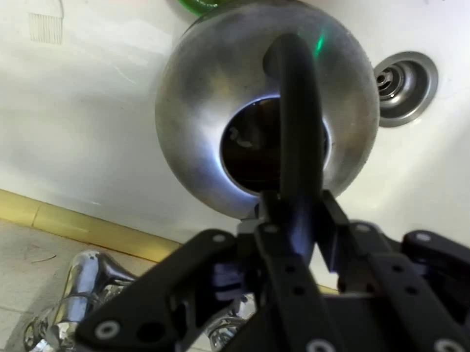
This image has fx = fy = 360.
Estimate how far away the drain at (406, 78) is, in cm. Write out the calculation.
Physical span ≈ 10.2 cm
Opposite edges: (404, 52), (411, 121)
Apparent span = √((411 − 404)² + (121 − 52)²) = 69 px
Depth = focal length × physical span ÷ apparent span = 360 × 10.2 ÷ 69 = 53.2 cm
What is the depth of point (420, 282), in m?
0.092
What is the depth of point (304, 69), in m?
0.157
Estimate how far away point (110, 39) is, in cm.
43.7
